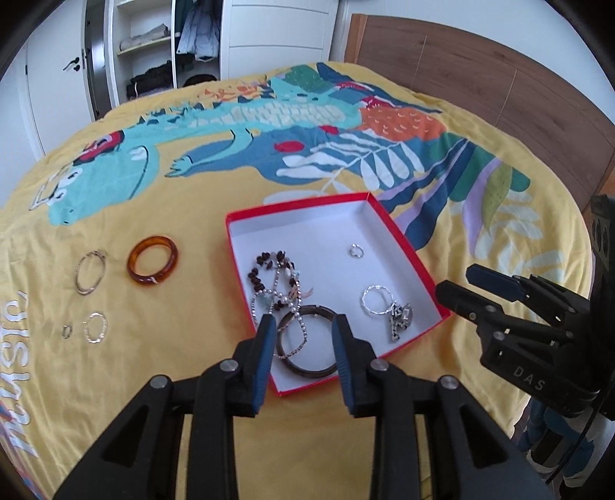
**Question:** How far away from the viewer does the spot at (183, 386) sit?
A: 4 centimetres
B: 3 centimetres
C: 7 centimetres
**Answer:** C

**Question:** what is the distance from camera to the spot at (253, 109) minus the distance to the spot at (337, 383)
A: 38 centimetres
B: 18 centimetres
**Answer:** A

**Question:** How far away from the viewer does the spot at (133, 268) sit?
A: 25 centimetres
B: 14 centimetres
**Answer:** A

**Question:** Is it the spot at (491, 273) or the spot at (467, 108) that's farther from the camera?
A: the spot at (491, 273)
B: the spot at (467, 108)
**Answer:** B

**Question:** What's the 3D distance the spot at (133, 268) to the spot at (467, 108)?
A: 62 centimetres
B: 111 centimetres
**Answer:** B

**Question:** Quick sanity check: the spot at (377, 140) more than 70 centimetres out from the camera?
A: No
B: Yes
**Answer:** A

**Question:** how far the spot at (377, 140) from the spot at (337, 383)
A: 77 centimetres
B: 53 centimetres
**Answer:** B

